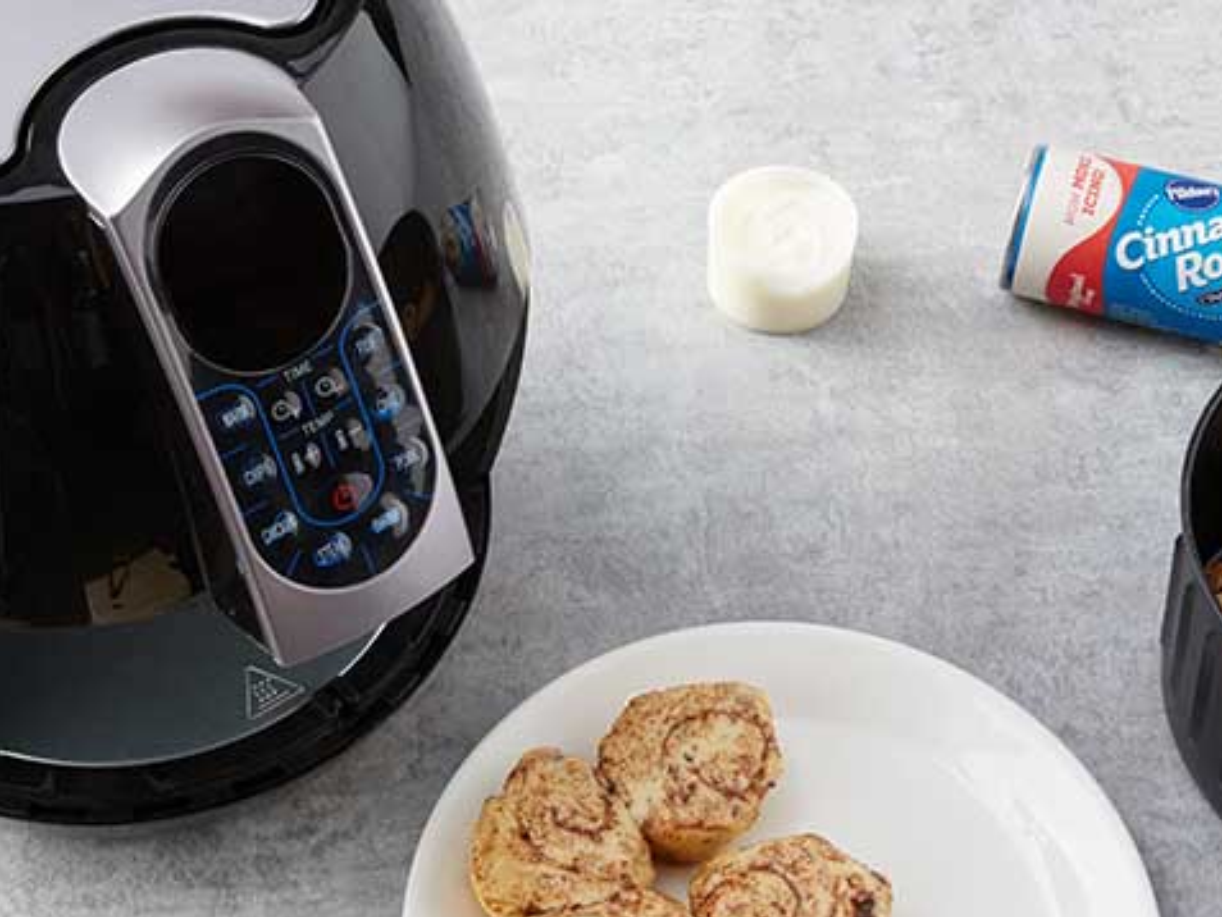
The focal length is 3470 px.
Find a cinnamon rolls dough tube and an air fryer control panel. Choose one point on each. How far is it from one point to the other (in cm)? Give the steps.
Cinnamon rolls dough tube: at (1213, 249), depth ~ 136.9 cm
Air fryer control panel: at (326, 454), depth ~ 103.2 cm
Offset in the image plane ~ 32.4 cm
Depth offset = 136.9 - 103.2 = 33.7 cm
Distance = sqrt(offset in the image plane**2 + depth offset**2) = sqrt(32.4**2 + 33.7**2) = 46.7 cm
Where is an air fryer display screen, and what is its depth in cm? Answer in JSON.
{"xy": [252, 262], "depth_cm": 100.9}
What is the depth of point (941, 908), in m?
1.210
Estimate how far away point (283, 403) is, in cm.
102.0
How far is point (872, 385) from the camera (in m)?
1.389
